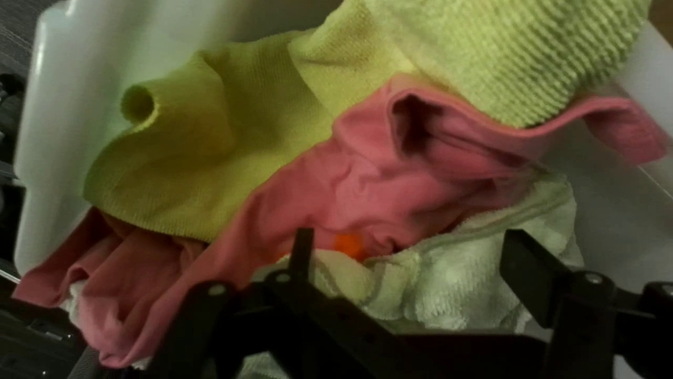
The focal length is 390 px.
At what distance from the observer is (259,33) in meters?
0.195

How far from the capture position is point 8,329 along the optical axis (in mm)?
1888

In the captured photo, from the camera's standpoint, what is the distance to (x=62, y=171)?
0.498ft

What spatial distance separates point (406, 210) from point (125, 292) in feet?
0.471

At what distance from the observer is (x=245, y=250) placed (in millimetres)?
202

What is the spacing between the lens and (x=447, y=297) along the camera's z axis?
0.170 m

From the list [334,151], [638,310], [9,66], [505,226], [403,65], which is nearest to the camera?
[638,310]

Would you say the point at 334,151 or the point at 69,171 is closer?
the point at 69,171

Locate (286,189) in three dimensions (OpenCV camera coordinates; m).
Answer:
(-0.028, -0.002, 0.210)

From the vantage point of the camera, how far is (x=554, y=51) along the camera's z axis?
0.277 ft

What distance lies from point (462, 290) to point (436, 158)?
2.39 inches

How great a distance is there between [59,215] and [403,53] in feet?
0.541

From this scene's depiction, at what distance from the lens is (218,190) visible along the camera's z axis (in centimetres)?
20.8

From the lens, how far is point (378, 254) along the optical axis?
7.74 inches

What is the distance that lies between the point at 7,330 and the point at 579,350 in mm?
2535

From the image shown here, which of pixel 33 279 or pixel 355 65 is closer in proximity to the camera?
pixel 355 65

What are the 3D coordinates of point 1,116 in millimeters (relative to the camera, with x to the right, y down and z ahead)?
(-1368, -308, 1567)

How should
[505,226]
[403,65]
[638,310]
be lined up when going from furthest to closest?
[505,226], [403,65], [638,310]

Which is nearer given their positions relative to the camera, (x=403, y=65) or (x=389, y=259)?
(x=403, y=65)

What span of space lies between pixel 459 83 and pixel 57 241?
20.1cm

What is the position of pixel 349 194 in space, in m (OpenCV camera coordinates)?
(0.006, 0.001, 0.194)

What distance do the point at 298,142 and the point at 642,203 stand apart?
0.692 ft

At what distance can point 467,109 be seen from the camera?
10.9 cm
